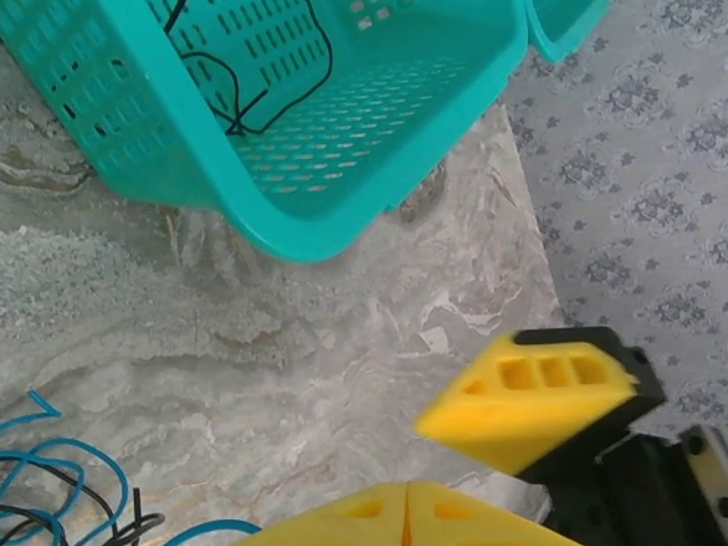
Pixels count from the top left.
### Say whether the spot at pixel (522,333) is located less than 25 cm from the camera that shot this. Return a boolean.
True

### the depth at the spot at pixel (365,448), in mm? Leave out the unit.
333

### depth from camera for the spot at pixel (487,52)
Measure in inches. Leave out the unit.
12.2

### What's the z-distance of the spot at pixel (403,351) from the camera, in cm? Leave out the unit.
37.4

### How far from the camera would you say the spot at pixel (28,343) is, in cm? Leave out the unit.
20.8

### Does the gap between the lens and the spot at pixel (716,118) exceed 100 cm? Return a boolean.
False

